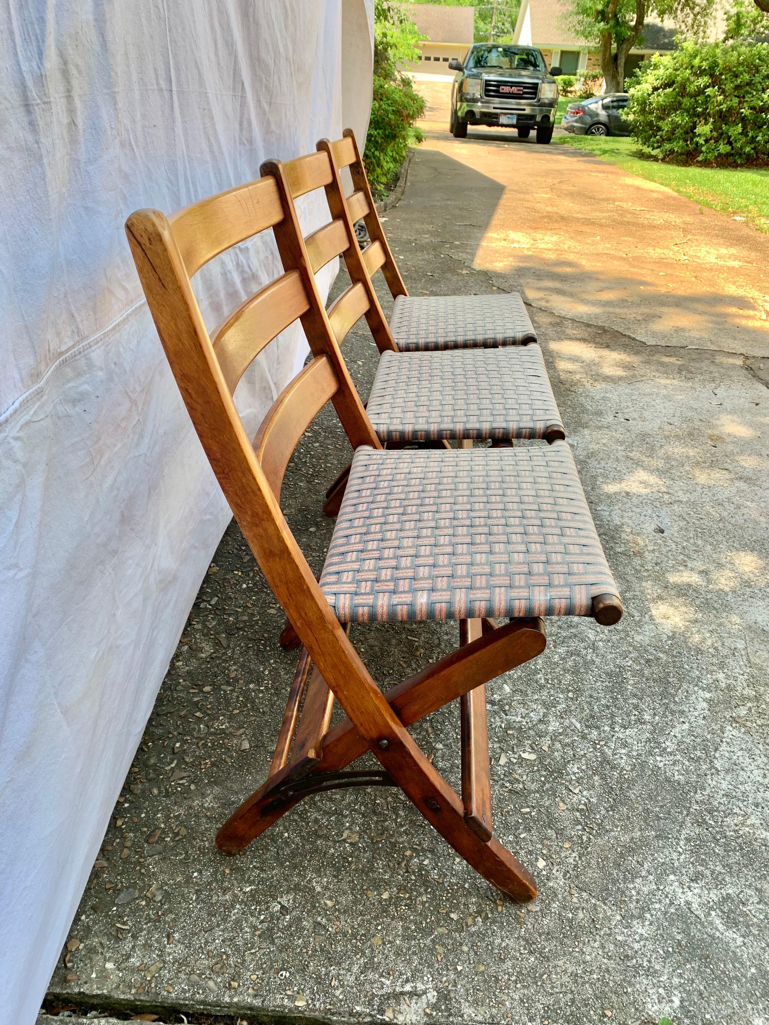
Does the width of the ladder back chair at (372, 546) exceed 0.2 metres?
[1] No [2] Yes
[2]
How long is the ladder back chair at (372, 546) please?
[1] 0.50 metres [2] 0.99 metres
[2]
Let me know the length of the wooden chair leg at (407, 757).
[1] 0.49 metres [2] 0.32 metres
[1]
How far away from the viewer does the ladder back chair at (372, 546) sit?
[1] 1.37 metres [2] 2.30 metres [3] 3.86 metres [4] 6.47 metres
[1]
Please estimate the real-world length of the basket weave fabric seat at (463, 536), taking its longest visible dimension.
[1] 1.05 metres [2] 0.60 metres [3] 0.35 metres [4] 1.83 metres
[3]
Need depth of the wooden chair leg at (407, 757) from the camera.
[1] 1.32 metres [2] 0.71 metres
[1]
